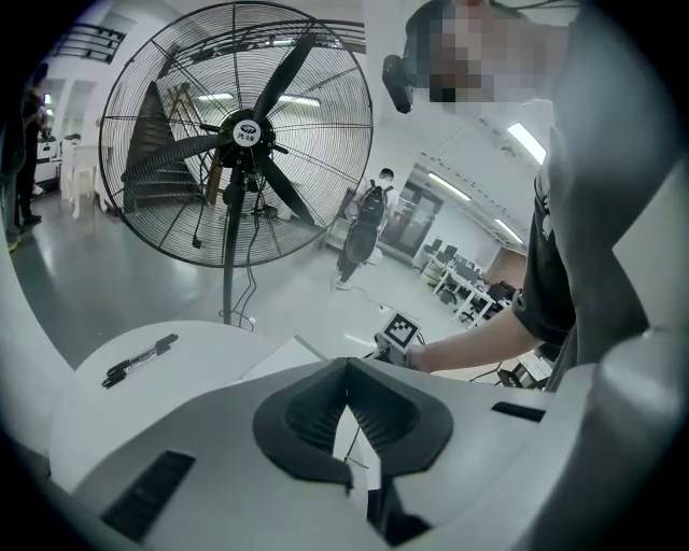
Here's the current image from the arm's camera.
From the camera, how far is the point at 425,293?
It's roughly 318.9cm from the lens.
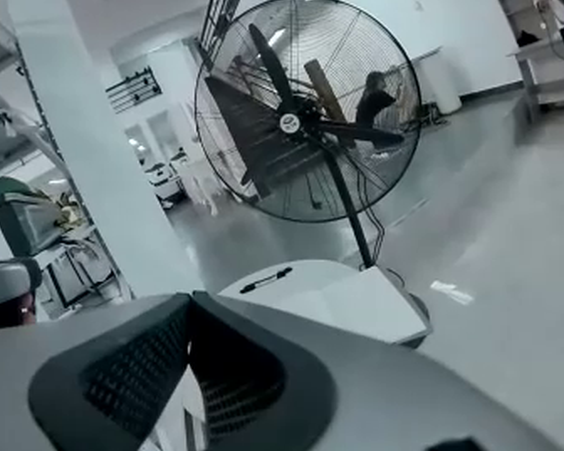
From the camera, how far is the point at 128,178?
It's roughly 72.0cm from the lens.
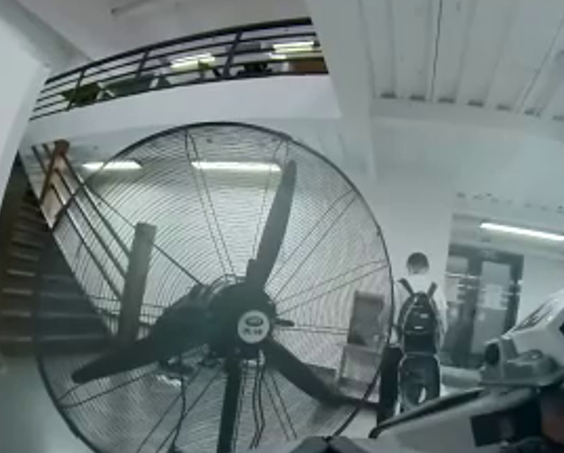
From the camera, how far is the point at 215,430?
It's roughly 62.1cm from the lens.
